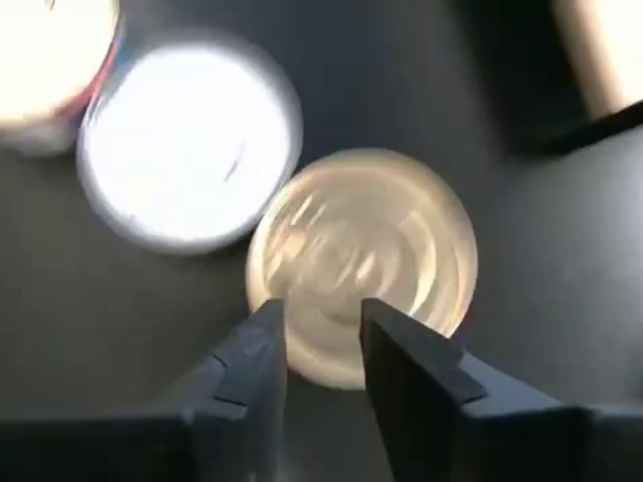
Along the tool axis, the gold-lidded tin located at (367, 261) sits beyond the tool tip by 0.040 m.
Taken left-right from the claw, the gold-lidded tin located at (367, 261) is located 0.017 m right.
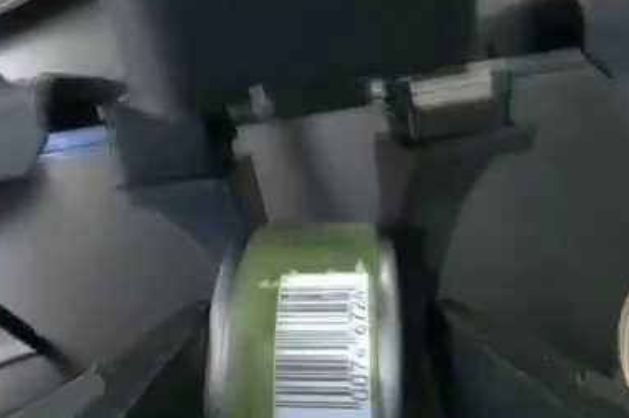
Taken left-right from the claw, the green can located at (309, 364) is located 0.005 m left.
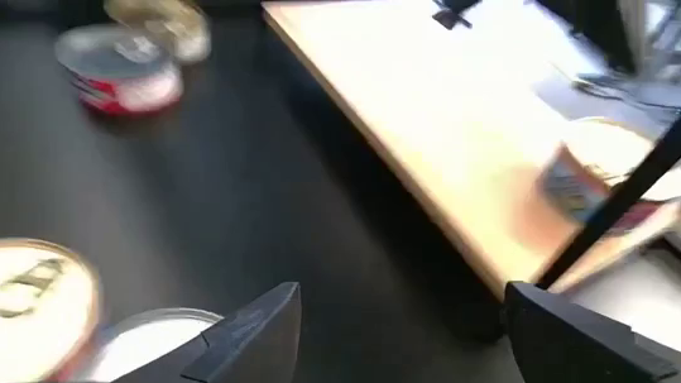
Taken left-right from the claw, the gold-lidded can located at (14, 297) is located 0.173 m left.
